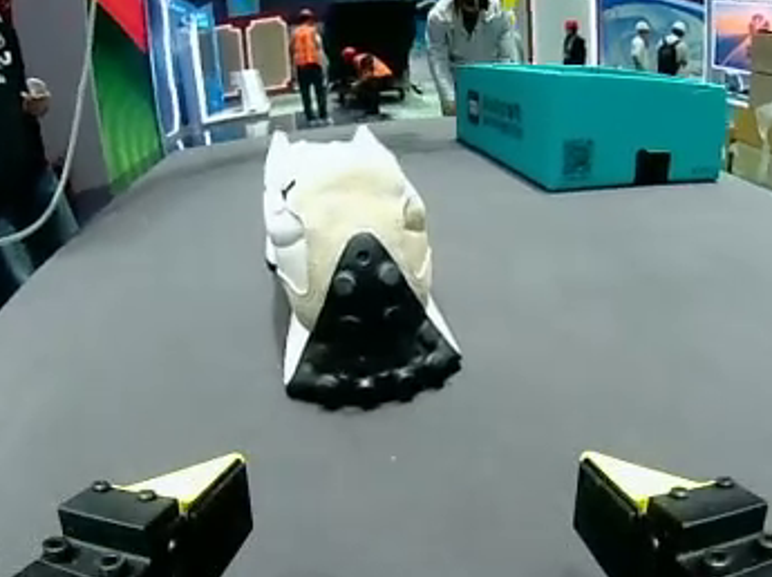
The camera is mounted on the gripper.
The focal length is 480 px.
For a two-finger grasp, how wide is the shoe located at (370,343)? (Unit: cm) Roughly 7.7 centimeters.
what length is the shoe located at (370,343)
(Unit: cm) It measures roughly 12.7 centimeters.
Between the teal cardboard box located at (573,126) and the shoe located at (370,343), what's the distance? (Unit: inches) I'd say 15.8 inches.
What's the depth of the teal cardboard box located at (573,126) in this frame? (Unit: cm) Its depth is about 49.2 centimeters.
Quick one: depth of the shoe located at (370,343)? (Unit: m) About 0.215 meters.
